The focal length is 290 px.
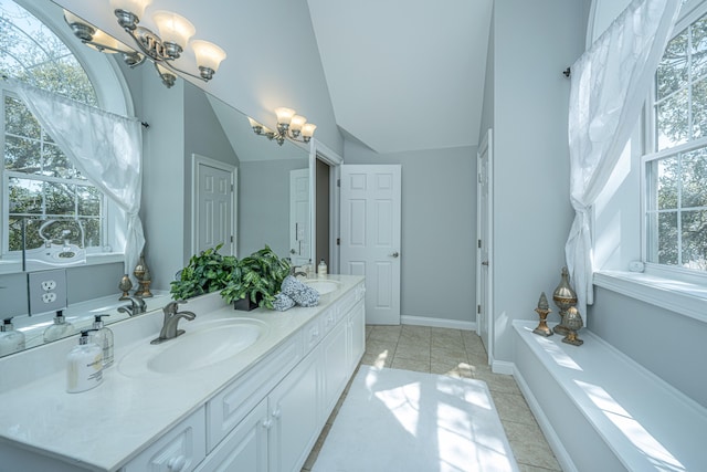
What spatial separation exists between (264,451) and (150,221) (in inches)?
39.3

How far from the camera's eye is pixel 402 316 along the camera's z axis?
370cm

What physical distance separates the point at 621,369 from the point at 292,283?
189cm

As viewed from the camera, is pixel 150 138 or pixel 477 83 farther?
pixel 477 83

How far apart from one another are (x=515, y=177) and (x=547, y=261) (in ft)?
2.34

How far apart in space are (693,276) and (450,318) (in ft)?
7.47

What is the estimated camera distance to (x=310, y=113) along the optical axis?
9.27 feet

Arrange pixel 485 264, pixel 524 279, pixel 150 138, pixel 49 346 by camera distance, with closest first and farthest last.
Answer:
pixel 49 346, pixel 150 138, pixel 524 279, pixel 485 264

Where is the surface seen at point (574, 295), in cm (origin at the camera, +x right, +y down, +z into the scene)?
(158, 42, 207)

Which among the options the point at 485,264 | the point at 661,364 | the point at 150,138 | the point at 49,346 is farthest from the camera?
the point at 485,264

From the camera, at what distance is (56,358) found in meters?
0.87

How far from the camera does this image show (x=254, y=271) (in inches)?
63.9

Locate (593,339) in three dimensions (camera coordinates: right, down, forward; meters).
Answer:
(1.66, 0.72, 2.00)

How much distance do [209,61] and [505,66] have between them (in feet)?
7.21

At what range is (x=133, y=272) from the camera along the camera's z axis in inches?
45.9

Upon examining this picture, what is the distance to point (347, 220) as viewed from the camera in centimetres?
360

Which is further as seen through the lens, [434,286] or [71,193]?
[434,286]

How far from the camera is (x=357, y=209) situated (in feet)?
11.8

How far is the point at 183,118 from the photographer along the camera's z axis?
1.38m

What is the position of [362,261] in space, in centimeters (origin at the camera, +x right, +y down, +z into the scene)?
(12, 32, 361)

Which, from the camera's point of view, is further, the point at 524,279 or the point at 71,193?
the point at 524,279

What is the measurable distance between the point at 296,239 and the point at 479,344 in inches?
86.3

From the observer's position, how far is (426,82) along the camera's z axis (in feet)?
9.82
